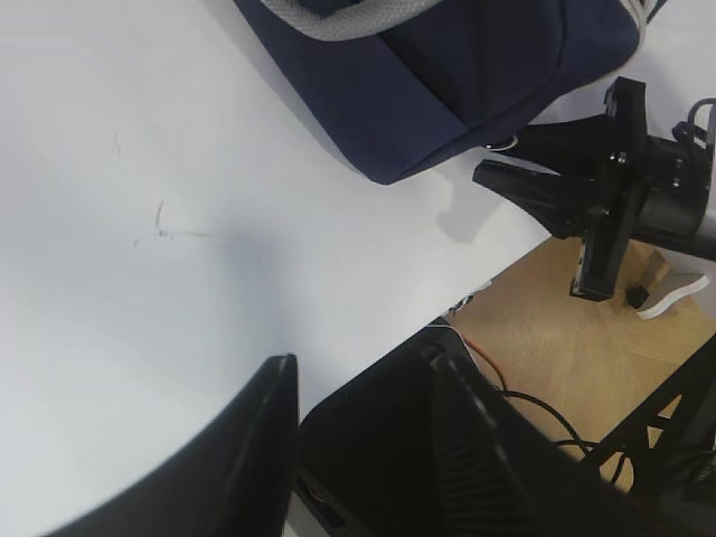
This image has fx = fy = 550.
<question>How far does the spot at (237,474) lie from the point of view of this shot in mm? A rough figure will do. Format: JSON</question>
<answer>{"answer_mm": 73}</answer>
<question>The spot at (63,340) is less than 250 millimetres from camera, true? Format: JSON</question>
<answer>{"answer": false}</answer>
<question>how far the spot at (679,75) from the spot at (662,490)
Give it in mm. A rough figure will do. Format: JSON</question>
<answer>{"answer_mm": 353}</answer>
